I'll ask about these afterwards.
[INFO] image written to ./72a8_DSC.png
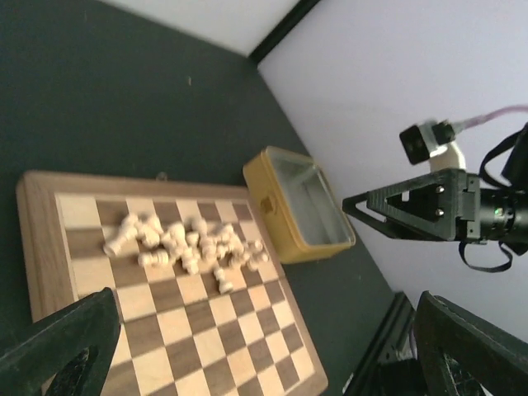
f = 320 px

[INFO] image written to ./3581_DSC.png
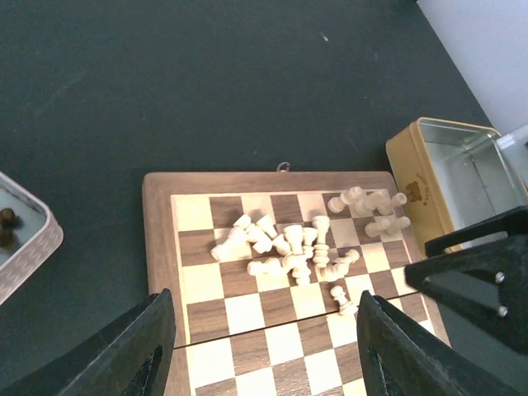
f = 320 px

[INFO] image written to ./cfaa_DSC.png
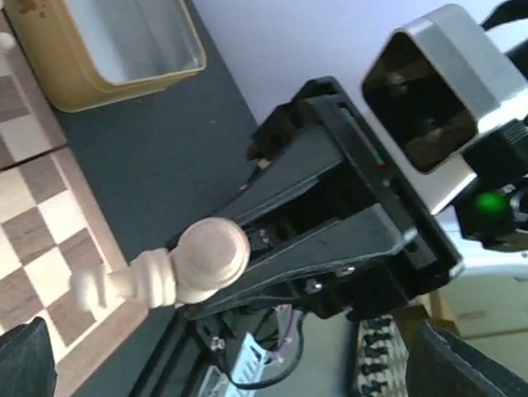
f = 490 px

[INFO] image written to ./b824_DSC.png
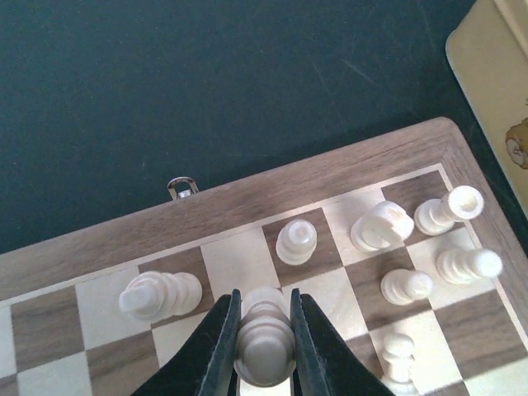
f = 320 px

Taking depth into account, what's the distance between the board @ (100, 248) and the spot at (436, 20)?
24.6 cm
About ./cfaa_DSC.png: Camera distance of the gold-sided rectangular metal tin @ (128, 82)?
38.0 cm
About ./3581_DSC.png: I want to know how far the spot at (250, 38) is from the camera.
42.8 cm
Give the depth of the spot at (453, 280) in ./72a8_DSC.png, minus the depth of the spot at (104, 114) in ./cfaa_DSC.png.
29.2 cm
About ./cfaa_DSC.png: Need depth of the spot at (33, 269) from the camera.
29.5 cm
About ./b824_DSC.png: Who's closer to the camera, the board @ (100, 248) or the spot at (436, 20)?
the board @ (100, 248)
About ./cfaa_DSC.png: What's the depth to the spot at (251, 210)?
17.6 cm
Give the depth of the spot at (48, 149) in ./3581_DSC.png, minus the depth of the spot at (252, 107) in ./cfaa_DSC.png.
-48.5 cm
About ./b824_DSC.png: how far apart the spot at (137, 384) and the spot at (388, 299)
11.5 cm
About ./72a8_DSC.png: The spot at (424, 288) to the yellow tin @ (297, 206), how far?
39.1 cm
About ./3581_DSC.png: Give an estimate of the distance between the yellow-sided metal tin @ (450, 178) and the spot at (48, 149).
51.1 cm
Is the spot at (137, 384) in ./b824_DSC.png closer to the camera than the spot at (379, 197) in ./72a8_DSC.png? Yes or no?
yes
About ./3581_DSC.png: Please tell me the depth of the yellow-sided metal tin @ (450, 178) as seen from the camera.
48.5 cm
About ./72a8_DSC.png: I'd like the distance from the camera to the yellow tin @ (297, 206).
62.9 cm
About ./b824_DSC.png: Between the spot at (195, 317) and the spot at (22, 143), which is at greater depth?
the spot at (22, 143)
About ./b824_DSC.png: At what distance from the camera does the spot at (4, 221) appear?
18.4 cm
